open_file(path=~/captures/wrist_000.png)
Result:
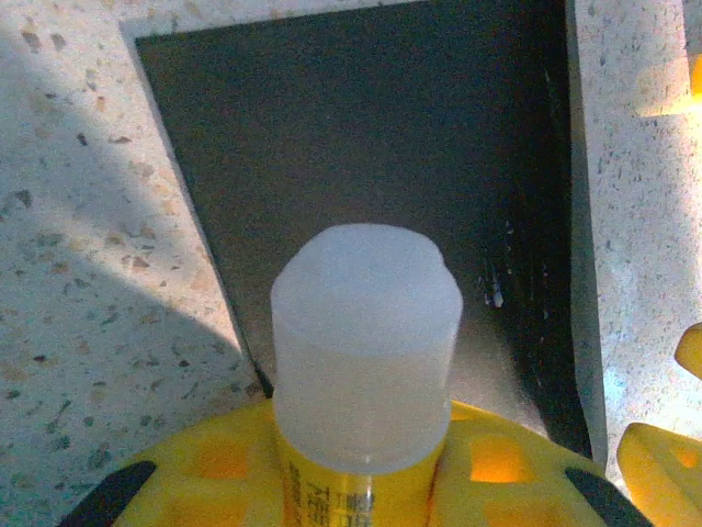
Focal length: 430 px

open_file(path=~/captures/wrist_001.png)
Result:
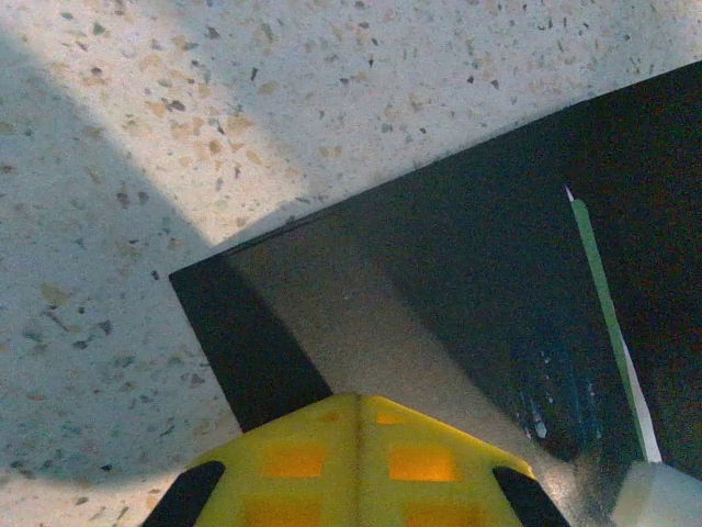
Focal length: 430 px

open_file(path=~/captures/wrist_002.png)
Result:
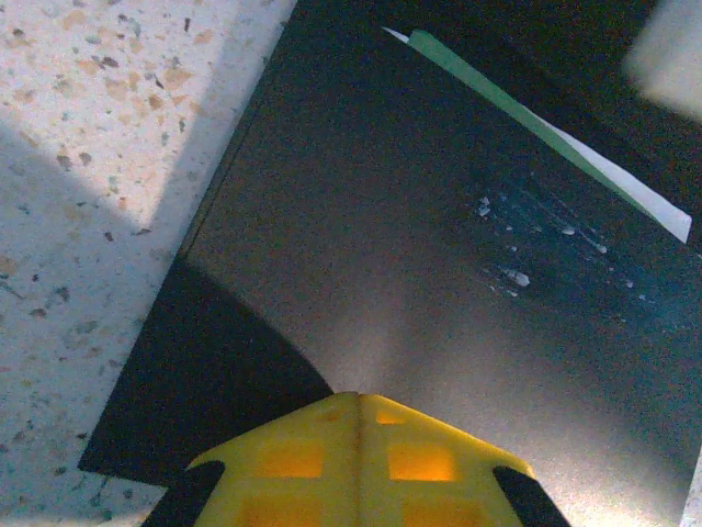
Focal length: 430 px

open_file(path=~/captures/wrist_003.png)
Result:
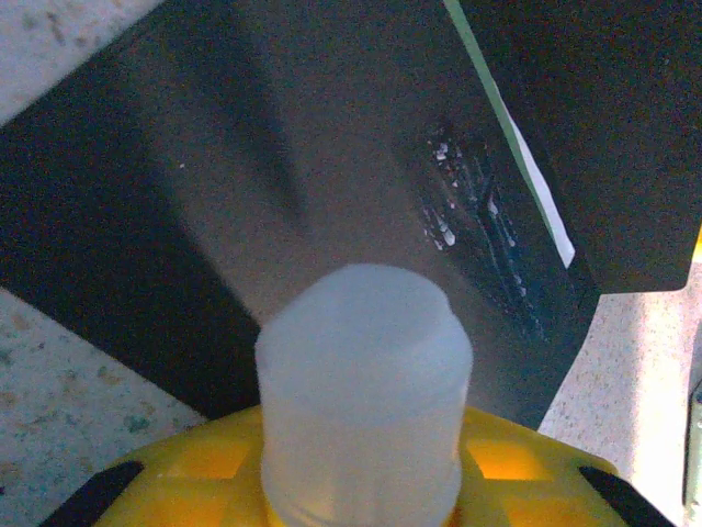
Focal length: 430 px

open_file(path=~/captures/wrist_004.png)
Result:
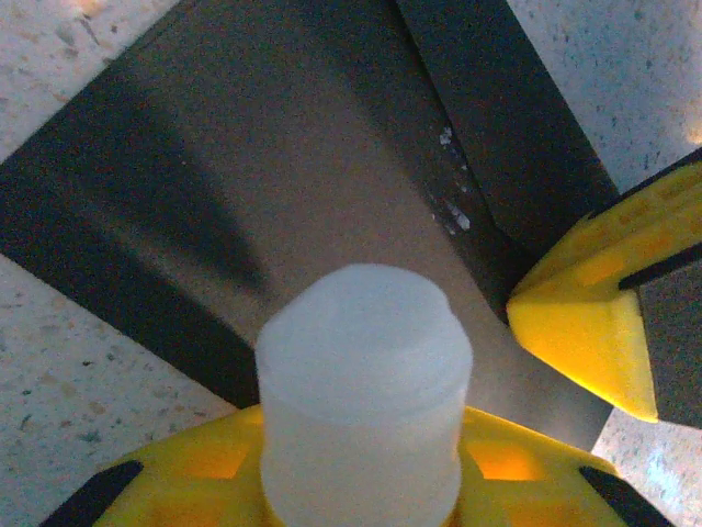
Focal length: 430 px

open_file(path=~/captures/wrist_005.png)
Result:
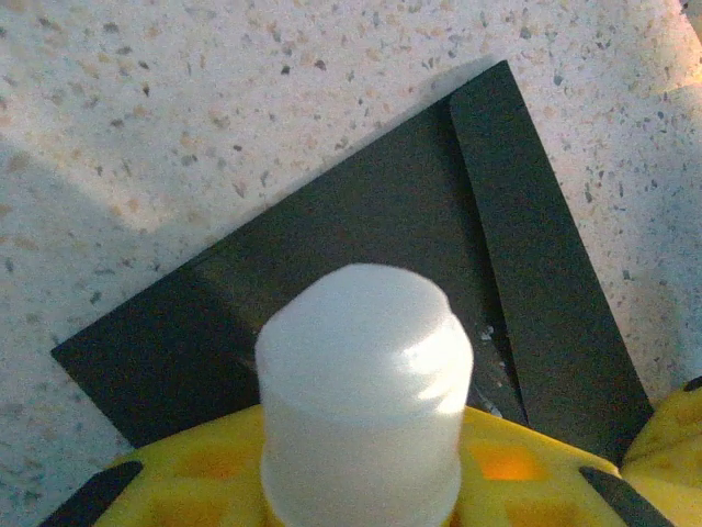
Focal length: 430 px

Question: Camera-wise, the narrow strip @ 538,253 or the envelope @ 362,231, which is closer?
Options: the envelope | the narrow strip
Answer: the envelope

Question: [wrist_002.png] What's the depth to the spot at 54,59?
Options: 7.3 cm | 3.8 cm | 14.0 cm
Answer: 7.3 cm

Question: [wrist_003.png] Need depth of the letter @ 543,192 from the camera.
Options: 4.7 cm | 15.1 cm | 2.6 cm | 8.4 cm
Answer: 15.1 cm

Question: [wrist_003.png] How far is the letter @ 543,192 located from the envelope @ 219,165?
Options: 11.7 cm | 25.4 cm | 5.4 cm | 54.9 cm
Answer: 11.7 cm

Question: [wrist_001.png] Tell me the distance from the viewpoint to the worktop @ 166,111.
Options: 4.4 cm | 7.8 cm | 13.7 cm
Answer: 7.8 cm

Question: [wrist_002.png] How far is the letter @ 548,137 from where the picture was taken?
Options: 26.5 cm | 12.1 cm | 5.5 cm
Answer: 12.1 cm

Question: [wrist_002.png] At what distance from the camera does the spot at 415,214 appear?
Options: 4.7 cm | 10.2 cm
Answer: 10.2 cm

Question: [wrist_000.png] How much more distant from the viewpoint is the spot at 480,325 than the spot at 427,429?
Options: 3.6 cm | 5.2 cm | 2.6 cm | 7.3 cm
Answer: 7.3 cm

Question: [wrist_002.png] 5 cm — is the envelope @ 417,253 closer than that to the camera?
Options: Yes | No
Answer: No

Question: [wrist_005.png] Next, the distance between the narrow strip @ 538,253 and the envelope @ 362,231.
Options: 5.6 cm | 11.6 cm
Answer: 5.6 cm

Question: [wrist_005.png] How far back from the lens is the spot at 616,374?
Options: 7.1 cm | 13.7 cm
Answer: 13.7 cm

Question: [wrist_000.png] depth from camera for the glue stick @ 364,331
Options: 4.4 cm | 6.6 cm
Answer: 4.4 cm

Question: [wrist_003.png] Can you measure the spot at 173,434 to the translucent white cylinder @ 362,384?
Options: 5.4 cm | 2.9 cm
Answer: 5.4 cm

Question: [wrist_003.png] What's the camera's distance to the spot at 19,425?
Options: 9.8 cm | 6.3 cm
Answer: 6.3 cm

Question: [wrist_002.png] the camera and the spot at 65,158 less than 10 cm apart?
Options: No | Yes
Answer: Yes

